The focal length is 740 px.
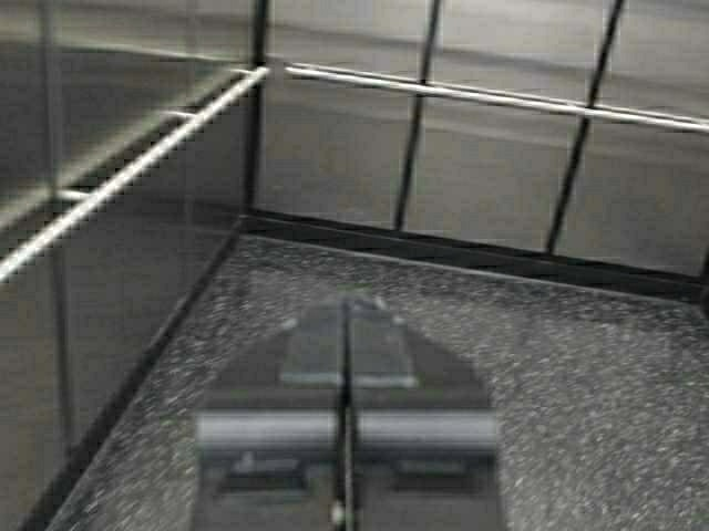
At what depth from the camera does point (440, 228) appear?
7.819ft

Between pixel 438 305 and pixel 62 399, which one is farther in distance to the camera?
pixel 438 305

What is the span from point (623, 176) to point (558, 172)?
0.630ft

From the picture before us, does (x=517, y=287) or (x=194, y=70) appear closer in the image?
(x=194, y=70)

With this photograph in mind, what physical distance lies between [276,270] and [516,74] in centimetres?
92.1

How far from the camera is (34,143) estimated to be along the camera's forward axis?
3.256 feet

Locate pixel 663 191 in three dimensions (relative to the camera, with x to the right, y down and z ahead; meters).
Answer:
(0.930, -0.289, 2.243)

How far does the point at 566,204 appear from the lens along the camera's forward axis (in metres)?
2.297

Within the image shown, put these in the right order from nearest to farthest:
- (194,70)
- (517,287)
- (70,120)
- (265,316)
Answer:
(70,120), (194,70), (265,316), (517,287)

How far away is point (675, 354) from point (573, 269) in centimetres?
42.9

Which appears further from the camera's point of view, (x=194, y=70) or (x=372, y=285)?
(x=372, y=285)

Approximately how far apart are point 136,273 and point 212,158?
20.37 inches

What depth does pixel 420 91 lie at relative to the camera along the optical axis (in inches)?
85.19

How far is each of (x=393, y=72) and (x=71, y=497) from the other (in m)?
1.470

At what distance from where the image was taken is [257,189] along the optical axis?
2.398 metres

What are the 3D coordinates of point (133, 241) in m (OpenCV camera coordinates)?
(-0.437, -0.088, 1.437)

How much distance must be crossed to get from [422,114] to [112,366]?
1.237 meters

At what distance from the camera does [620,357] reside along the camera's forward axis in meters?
2.063

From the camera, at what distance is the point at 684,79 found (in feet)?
6.859

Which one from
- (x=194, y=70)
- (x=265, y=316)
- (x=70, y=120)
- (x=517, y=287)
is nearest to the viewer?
(x=70, y=120)

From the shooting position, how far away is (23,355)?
3.512 ft

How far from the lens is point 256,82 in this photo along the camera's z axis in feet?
6.667

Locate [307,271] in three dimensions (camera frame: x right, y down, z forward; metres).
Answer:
(-0.156, -0.047, 2.293)
